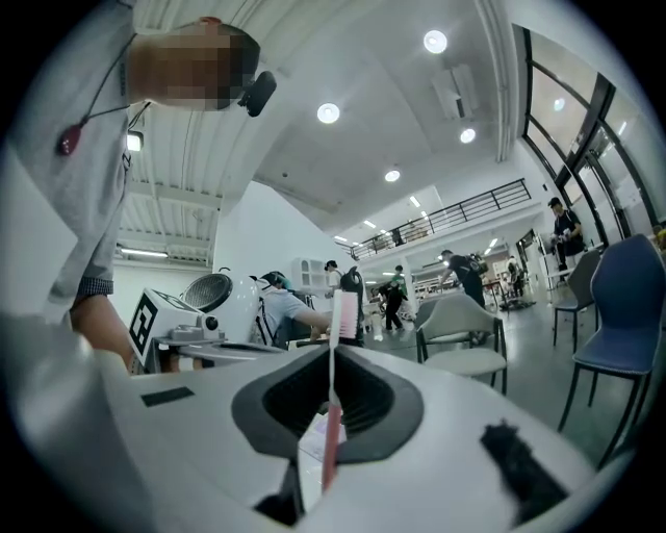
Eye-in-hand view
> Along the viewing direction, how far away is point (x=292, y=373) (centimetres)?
7.6 cm.
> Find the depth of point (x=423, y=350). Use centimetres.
88.0 cm.
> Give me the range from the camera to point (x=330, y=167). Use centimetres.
527.4 cm.
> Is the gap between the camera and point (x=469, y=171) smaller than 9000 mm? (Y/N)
Y.
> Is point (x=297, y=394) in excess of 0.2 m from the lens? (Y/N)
N.
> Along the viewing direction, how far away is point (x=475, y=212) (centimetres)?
399.8 cm.
